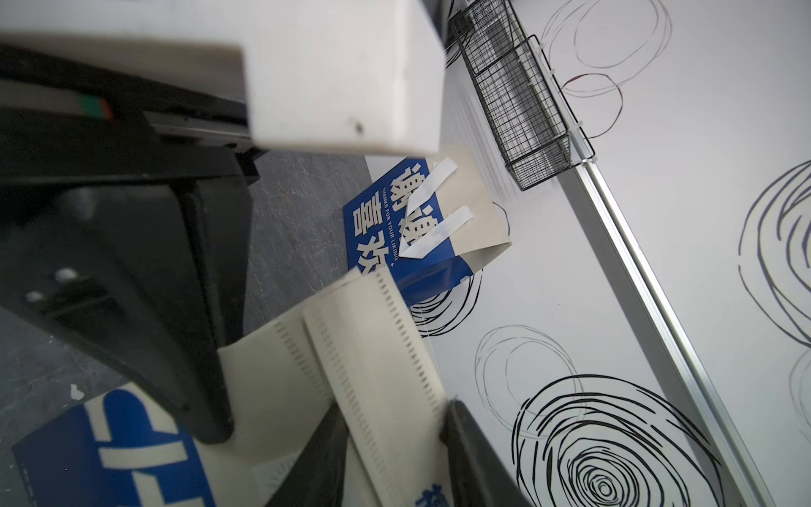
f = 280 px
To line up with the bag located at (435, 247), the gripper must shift right.
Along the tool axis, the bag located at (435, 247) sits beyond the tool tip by 30.9 cm.
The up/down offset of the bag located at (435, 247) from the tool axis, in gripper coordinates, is 9.0 cm down.
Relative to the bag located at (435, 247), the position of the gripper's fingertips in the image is lower.
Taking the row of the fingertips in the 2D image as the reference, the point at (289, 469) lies below it.
